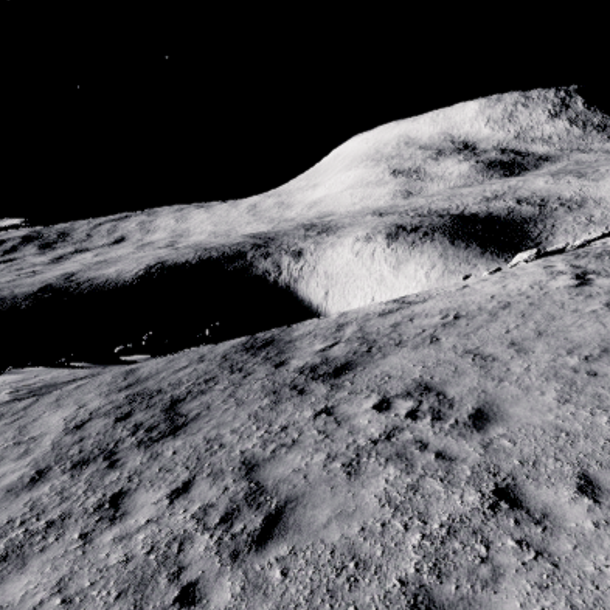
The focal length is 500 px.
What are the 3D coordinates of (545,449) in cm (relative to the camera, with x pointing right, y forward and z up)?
(357, 718, -218)

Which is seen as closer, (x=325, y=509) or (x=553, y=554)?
(x=553, y=554)

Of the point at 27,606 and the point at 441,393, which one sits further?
the point at 441,393

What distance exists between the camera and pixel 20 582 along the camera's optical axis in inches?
238

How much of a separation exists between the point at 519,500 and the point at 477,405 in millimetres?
2904

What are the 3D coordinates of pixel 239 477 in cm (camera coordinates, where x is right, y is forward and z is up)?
(-104, 775, -280)

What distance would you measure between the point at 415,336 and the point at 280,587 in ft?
30.6

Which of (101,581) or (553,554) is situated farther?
(101,581)

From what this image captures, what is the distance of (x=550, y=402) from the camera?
8.60m

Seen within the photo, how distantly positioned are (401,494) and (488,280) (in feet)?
52.4

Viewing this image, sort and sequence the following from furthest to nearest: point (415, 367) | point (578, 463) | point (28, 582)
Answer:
point (415, 367)
point (578, 463)
point (28, 582)

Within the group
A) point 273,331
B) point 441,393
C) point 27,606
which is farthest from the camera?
point 273,331

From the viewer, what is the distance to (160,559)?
607cm

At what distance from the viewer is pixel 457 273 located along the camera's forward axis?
3127 inches

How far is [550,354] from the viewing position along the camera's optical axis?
1081 centimetres

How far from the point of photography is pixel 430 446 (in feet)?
25.5

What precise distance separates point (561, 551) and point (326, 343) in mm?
9565

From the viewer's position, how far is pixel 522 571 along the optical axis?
4976mm

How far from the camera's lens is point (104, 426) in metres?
10.8

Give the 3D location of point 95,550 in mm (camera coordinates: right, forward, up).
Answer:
(-2828, 6462, -3342)

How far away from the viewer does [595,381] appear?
9.17 metres

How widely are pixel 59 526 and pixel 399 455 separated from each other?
5244 mm

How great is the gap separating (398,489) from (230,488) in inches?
101
